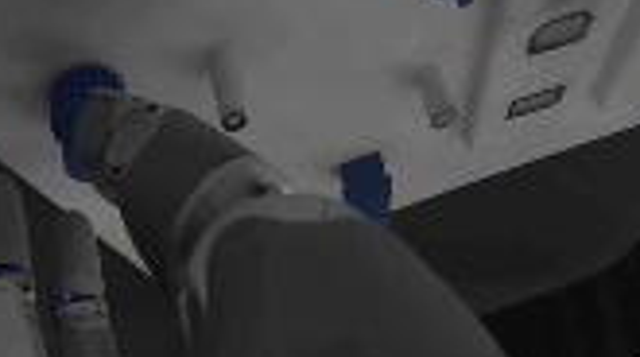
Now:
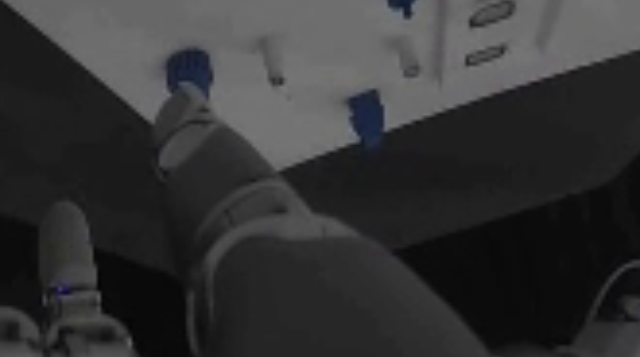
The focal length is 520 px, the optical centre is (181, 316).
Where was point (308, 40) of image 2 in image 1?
[285, 62]
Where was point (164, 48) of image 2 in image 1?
[48, 64]
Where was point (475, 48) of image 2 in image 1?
[525, 89]
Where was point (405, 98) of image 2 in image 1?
[420, 166]
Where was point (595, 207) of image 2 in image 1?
[572, 291]
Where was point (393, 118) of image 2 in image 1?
[402, 194]
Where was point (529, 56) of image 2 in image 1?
[582, 108]
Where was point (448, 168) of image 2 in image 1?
[447, 261]
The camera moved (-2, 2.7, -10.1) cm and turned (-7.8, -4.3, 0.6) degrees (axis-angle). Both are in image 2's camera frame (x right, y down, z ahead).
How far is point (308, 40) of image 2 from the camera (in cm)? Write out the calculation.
In image 1: (285, 62)
Lens distortion: too large to triangulate
Estimated depth ≈ 23.6 cm
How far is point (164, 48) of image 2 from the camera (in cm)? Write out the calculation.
In image 1: (48, 64)
Lens distortion: too large to triangulate
Estimated depth ≈ 22.3 cm
